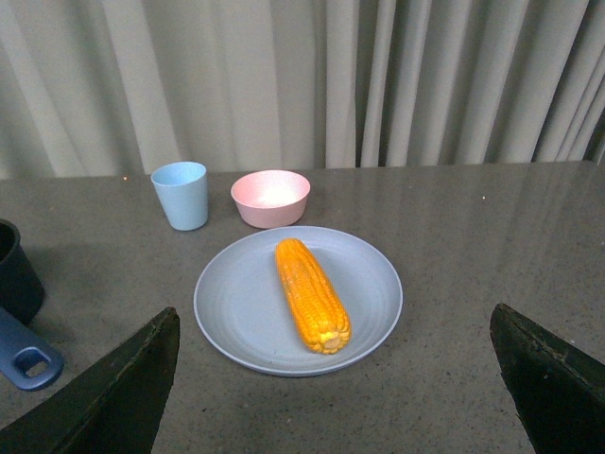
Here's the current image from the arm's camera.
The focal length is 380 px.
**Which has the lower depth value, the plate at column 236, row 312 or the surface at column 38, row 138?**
plate at column 236, row 312

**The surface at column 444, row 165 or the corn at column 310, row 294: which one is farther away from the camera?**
surface at column 444, row 165

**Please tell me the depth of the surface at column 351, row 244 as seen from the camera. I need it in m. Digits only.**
0.479

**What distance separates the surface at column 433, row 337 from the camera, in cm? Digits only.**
38.1

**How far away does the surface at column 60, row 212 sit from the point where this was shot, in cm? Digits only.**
60.7

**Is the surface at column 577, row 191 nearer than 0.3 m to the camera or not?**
no

